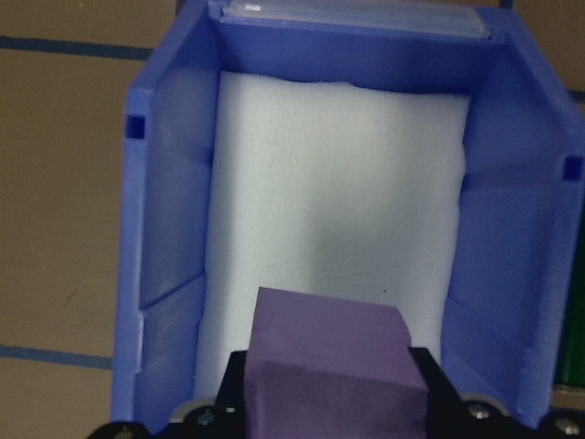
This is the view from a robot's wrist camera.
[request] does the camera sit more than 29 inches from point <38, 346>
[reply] No.
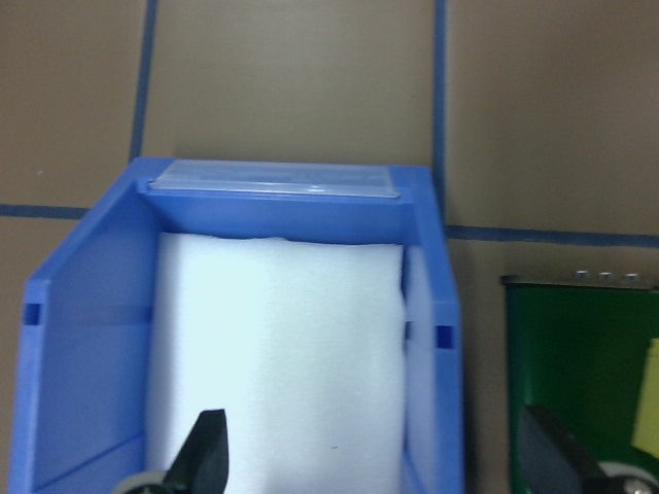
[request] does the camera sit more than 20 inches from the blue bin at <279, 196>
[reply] No.
